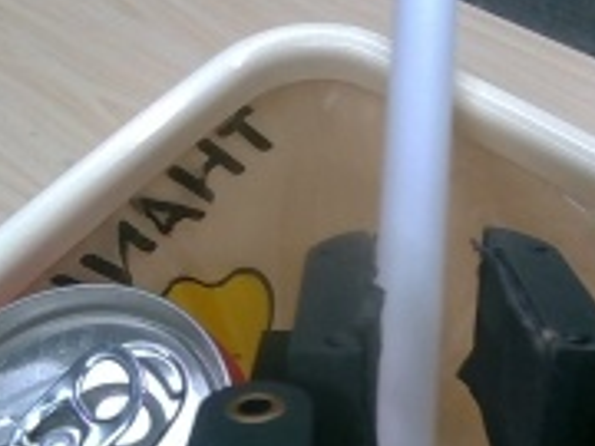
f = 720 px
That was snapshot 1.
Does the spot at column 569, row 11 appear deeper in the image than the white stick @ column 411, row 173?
yes
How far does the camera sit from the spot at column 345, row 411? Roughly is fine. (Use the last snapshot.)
around 0.07 meters
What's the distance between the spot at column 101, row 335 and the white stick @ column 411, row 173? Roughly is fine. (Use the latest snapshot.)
around 0.05 meters
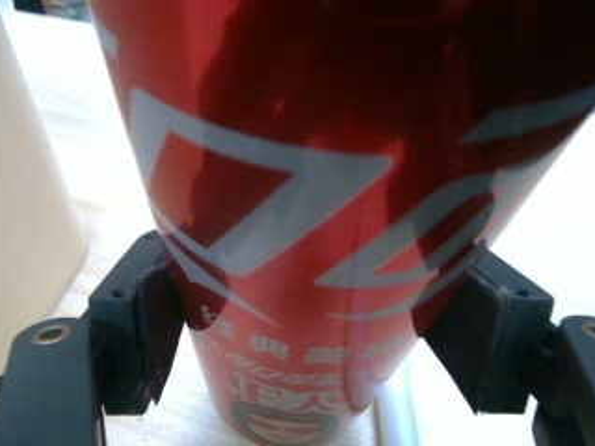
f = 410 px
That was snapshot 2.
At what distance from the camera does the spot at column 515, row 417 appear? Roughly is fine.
around 0.15 meters
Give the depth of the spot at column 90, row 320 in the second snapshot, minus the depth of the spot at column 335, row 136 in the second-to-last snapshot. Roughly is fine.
-0.10 meters
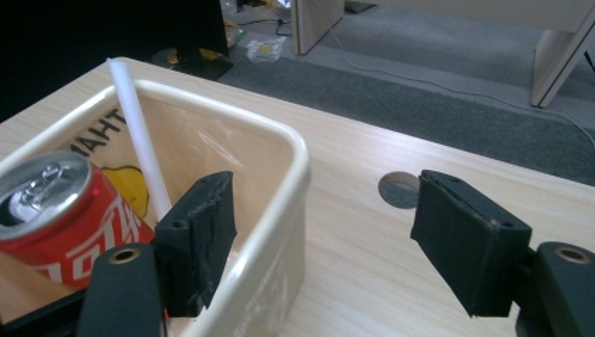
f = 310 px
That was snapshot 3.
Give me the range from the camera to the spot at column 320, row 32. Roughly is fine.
around 1.82 meters
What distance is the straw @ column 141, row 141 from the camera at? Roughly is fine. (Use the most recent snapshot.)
around 0.19 meters
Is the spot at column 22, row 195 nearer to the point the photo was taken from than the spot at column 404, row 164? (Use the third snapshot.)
yes
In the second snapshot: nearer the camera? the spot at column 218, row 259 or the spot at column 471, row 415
the spot at column 218, row 259
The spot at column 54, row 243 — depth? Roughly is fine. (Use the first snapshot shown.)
around 0.14 meters
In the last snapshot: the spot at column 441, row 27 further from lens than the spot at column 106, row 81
yes
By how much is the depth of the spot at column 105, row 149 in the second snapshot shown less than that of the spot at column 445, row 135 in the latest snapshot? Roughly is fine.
1.04 meters
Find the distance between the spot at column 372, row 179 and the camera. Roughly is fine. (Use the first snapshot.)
around 0.17 meters
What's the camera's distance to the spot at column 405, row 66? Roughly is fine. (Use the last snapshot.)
around 1.61 meters
